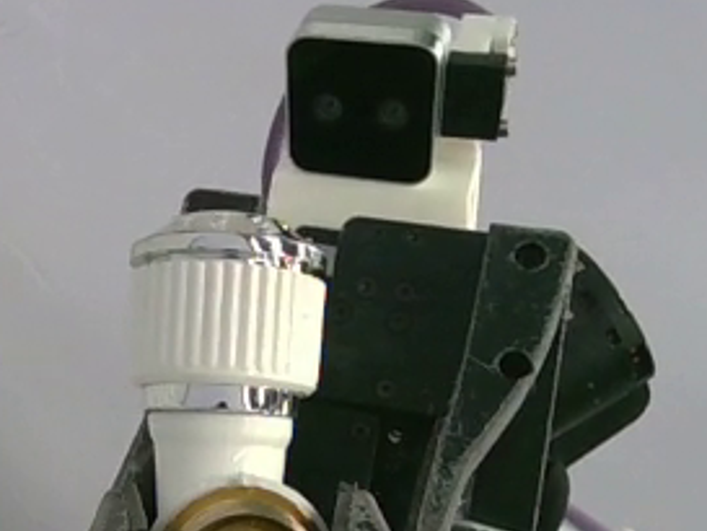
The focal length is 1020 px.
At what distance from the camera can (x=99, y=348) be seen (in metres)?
0.819

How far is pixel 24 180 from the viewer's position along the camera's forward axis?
81.9 cm

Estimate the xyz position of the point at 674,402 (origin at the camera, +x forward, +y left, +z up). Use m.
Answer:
(0.781, -0.242, -0.105)

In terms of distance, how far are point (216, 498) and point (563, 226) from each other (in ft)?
2.185

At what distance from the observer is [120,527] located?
4.85 inches

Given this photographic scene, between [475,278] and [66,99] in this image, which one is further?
[66,99]

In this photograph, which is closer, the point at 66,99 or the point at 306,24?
the point at 306,24

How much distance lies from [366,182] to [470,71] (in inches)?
1.66

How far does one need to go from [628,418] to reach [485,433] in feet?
0.553

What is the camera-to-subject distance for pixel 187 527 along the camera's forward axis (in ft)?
0.457

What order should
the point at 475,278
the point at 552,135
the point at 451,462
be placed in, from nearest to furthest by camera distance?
the point at 451,462 → the point at 475,278 → the point at 552,135

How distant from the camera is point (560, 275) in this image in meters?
0.252

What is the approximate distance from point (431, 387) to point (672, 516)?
23.51 inches

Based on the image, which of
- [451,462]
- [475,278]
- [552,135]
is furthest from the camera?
[552,135]

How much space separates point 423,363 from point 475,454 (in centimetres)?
4.9

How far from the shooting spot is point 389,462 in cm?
25.9

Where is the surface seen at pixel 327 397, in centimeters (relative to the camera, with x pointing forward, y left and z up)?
(25.9, 0.7, -3.4)

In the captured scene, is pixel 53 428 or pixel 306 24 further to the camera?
pixel 53 428

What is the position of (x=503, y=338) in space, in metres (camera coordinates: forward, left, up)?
(0.241, -0.035, -0.017)

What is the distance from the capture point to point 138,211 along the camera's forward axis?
2.677 feet

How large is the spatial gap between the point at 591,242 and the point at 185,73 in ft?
1.110

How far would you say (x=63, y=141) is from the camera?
0.817 metres

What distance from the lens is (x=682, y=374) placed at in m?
0.781
